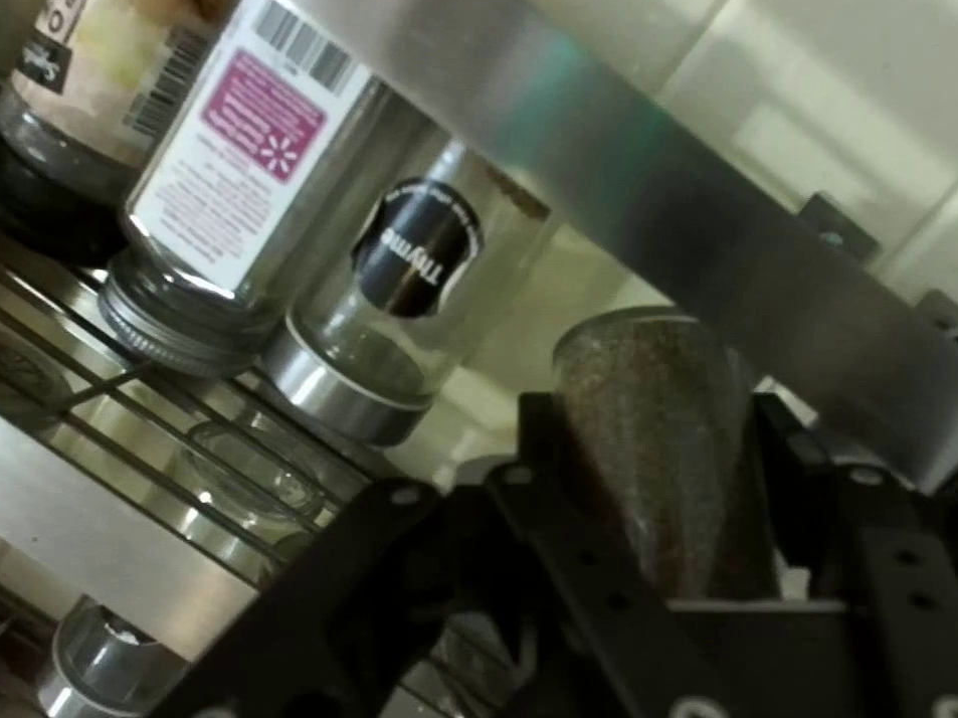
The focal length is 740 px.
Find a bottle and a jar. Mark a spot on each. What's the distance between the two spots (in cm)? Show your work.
Bottle: at (390, 314), depth: about 17.0 cm
Jar: at (118, 45), depth: about 16.6 cm
Difference in the image plane: about 8.5 cm
Depth difference = 17.0 - 16.6 = 0.4 cm
Total distance = sqrt(difference in the image plane^2 + depth difference^2) = sqrt(8.5^2 + 0.4^2) = 8.5 cm
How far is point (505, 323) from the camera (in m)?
0.224
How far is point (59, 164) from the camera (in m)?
0.176
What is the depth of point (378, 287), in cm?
16.7
